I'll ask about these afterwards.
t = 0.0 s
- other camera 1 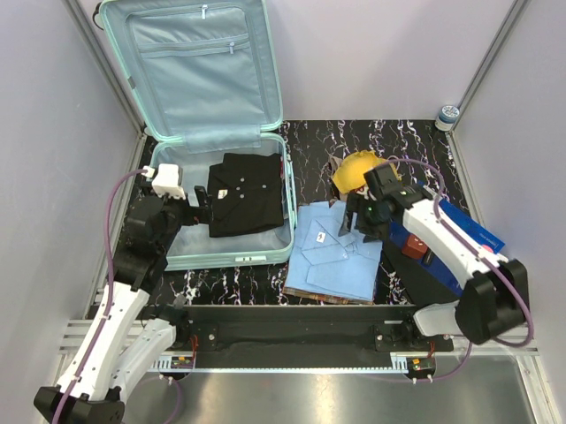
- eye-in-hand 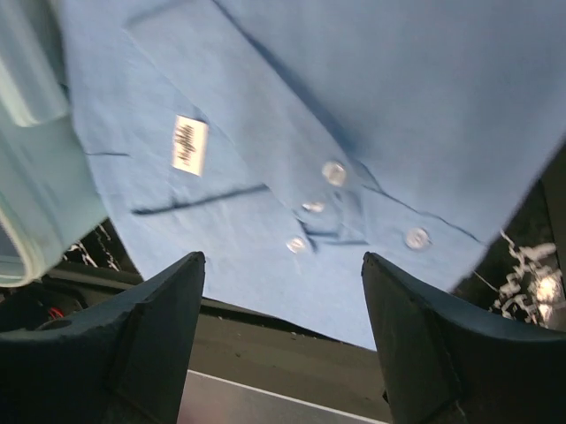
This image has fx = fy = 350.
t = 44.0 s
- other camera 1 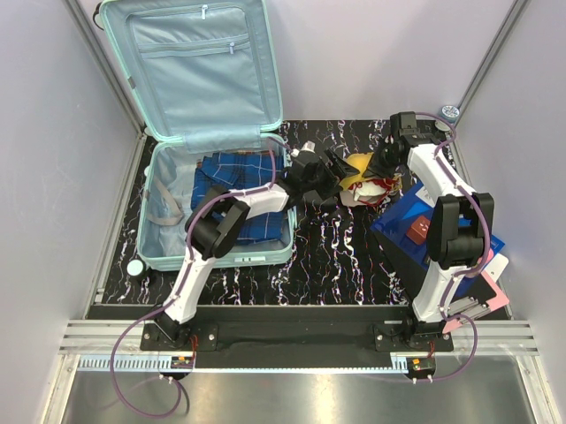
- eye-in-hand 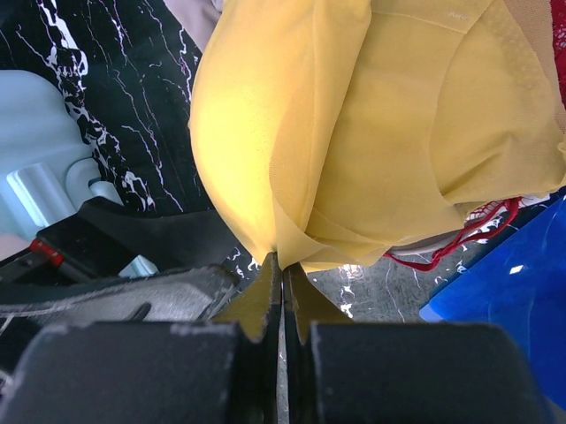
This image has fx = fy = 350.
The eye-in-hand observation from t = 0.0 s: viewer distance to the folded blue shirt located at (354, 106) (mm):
155
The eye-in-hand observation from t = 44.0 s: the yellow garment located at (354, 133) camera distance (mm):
126
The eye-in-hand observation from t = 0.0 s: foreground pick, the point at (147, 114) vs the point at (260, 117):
point at (260, 117)
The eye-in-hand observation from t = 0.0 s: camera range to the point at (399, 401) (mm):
105
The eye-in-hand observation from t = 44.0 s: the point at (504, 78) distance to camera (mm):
132
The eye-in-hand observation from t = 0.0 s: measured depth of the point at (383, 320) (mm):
121
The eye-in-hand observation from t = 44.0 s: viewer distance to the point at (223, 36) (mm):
137
